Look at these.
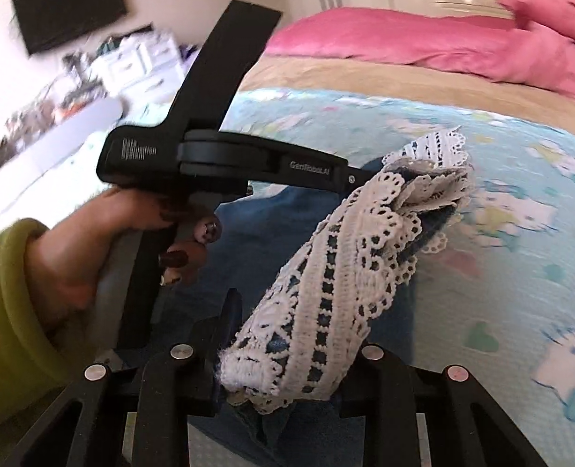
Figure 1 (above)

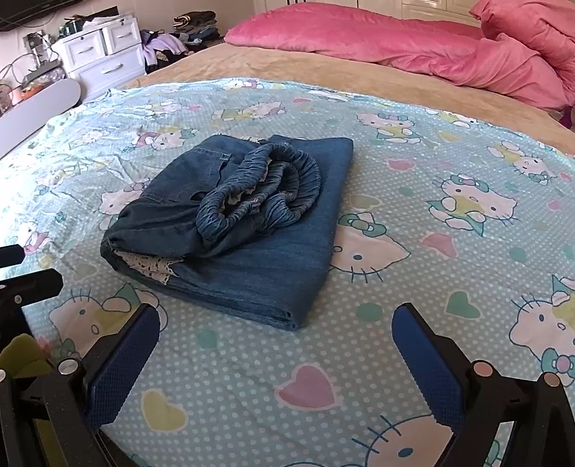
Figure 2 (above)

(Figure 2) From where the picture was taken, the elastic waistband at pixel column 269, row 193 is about 23.1 cm away.
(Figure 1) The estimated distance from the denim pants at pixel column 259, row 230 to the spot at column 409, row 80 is 55.7 cm.
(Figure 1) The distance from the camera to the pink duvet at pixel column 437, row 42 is 59.6 cm.
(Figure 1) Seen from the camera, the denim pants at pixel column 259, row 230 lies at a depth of 25.7 cm.
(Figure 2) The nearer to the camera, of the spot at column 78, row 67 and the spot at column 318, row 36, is the spot at column 318, row 36.
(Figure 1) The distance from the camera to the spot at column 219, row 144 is 10.4 cm.
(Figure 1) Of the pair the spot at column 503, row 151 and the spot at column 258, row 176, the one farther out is the spot at column 503, row 151.
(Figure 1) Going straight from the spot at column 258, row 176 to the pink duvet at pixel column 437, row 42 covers 82.8 cm.
